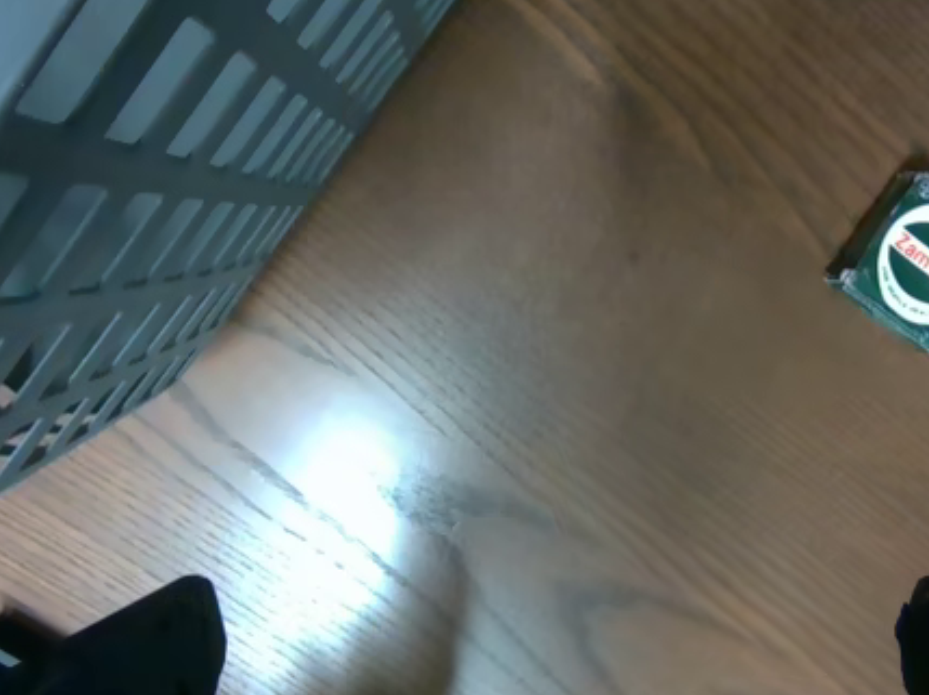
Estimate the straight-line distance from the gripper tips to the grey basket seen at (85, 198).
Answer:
About 127 millimeters straight-line.
